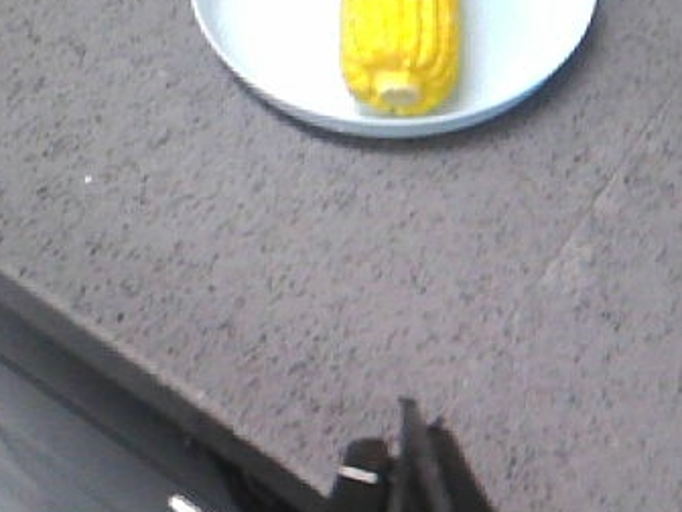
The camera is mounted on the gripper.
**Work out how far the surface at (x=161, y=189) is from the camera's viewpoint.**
approximately 41.2 centimetres

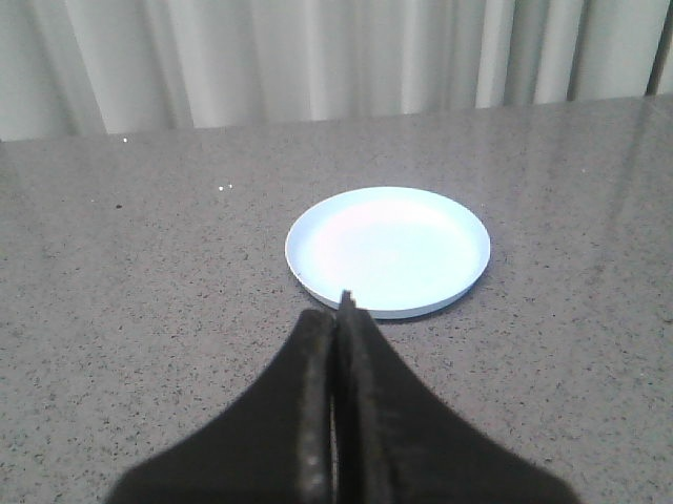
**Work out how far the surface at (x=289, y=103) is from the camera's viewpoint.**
approximately 74.6 centimetres

